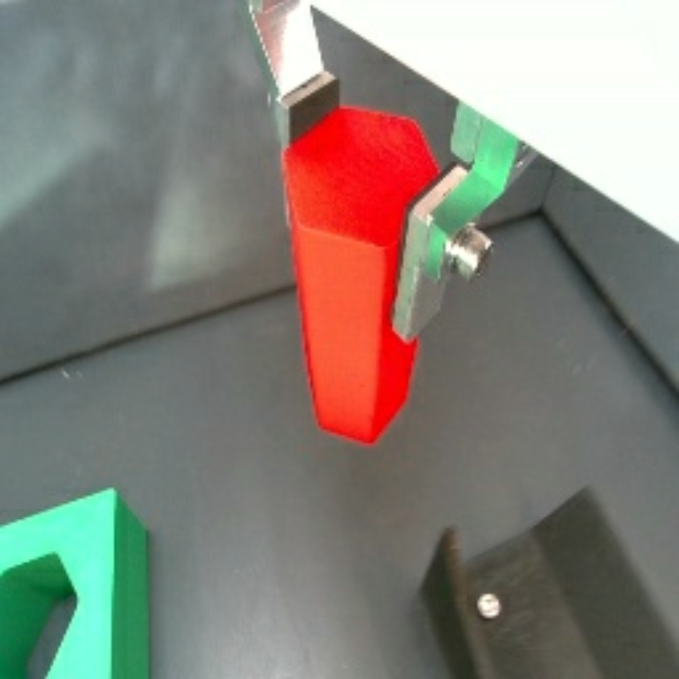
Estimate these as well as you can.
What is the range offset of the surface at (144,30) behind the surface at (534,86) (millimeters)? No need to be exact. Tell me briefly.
About 254 mm.
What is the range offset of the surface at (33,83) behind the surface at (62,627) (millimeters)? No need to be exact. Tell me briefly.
About 65 mm.
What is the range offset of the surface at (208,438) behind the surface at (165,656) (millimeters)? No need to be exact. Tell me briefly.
About 66 mm.
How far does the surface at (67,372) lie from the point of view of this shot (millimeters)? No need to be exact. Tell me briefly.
Its depth is about 340 mm.
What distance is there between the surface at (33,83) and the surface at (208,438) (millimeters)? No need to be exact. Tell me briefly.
Around 242 mm.
